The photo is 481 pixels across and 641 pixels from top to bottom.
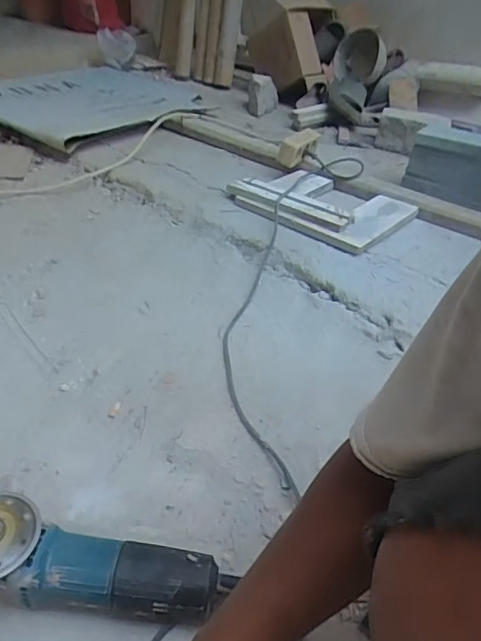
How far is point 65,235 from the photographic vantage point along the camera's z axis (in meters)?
1.046

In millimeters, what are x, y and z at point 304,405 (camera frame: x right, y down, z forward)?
(92, 123, 722)

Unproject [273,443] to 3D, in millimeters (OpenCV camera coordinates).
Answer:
(45, 165, 671)

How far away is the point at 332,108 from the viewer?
1530 mm

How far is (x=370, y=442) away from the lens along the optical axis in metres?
0.298

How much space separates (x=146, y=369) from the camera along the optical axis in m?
0.774

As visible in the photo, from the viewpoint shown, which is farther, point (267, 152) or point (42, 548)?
point (267, 152)

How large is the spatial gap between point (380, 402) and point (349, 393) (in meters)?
0.456

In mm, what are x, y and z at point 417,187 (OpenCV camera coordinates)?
(386, -290, 1095)

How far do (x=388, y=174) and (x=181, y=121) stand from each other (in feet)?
2.085

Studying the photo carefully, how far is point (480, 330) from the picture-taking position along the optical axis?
0.750 ft

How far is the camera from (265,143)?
1.405 meters

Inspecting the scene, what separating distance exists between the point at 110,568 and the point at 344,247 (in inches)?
27.33

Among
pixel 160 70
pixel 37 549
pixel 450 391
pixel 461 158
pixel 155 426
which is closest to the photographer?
pixel 450 391

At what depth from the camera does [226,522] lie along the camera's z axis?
602 millimetres

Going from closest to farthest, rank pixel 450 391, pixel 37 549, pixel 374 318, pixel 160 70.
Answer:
pixel 450 391
pixel 37 549
pixel 374 318
pixel 160 70

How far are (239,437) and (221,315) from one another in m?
0.250

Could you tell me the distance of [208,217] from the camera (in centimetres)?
107.9

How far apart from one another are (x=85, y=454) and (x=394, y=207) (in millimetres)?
787

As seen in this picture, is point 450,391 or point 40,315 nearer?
point 450,391

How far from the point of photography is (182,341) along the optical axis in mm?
816

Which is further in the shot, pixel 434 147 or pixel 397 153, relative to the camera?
pixel 397 153

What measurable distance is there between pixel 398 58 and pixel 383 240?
32.97 inches
